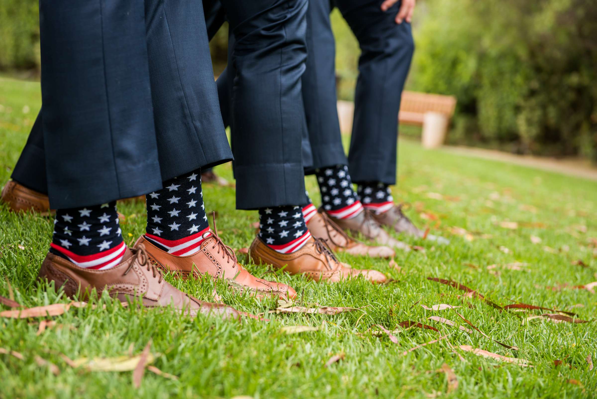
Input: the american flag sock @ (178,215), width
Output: I'd say 9.4 centimeters.
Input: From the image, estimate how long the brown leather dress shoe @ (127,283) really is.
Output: It's about 28.5 centimeters long.
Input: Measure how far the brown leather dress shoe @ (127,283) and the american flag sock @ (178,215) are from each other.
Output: Just about 14.6 centimeters.
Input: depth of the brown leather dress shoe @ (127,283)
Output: Somewhere near 88.1 centimeters.
